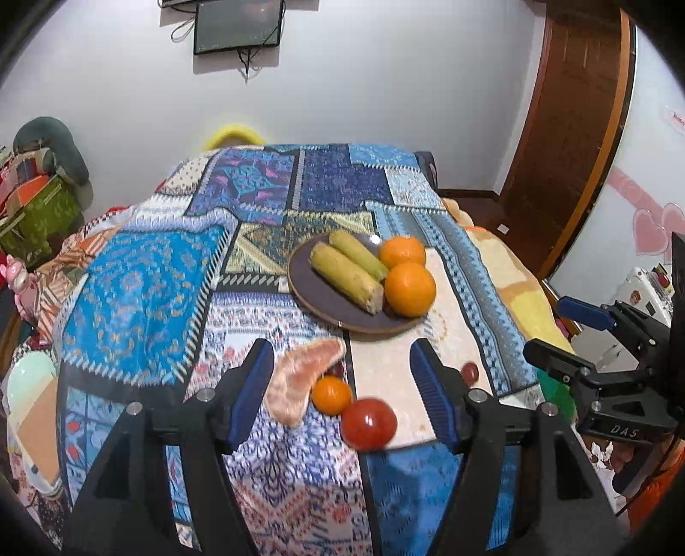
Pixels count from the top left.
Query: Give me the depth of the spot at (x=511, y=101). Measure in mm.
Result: It's roughly 1411 mm from the lens.
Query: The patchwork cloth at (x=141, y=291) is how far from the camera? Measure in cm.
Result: Roughly 26.0 cm from the viewpoint.
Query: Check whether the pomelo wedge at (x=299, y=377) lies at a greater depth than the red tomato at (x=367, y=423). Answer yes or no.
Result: yes
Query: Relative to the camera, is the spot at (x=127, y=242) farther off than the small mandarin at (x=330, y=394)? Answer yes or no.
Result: yes
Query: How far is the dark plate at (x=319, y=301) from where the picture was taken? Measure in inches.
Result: It's about 12.1 in away.
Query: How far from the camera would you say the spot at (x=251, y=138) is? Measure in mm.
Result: The camera is 1148 mm from the spot at (x=251, y=138).
